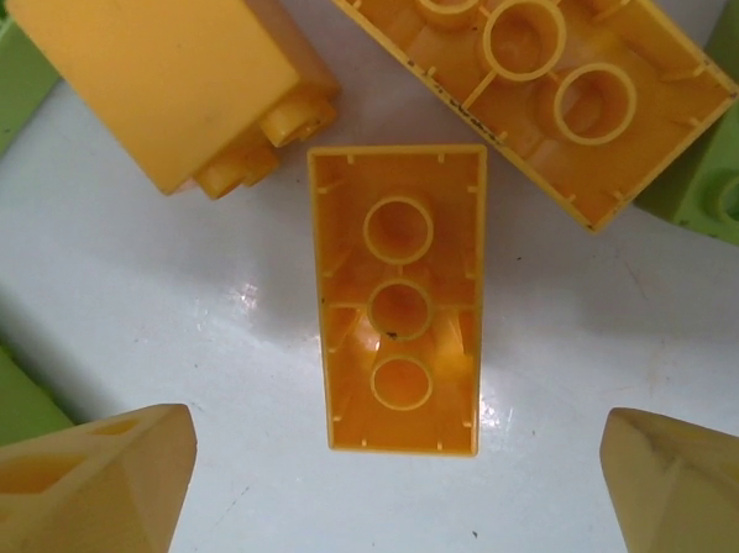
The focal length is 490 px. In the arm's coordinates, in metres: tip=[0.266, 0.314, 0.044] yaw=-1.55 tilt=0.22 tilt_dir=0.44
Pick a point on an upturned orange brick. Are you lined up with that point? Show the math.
Upturned orange brick: pixel (398, 300)
Where the gripper would land: (402, 411)
Offset right in the picture: about -0.002 m
Offset up in the picture: about 0.023 m
Picture right, in the arm's axes = (cos(yaw), sin(yaw)) = (cos(-1.55), sin(-1.55)) = (0.021, -1.000)
Picture up, in the arm's axes = (-sin(yaw), cos(yaw)) = (1.000, 0.021)
Move = offset right * picture right + offset up * picture up = -0.002 * (0.021, -1.000) + 0.023 * (1.000, 0.021) = (0.023, 0.002) m
Target = tip + move = (0.266, 0.314) + (0.023, 0.002) = (0.289, 0.316) m
Length of the move = sqrt(0.023^2 + 0.002^2) = 0.023 m
Lined up (within 0.02 m)? 0.023 >= 0.02, so no
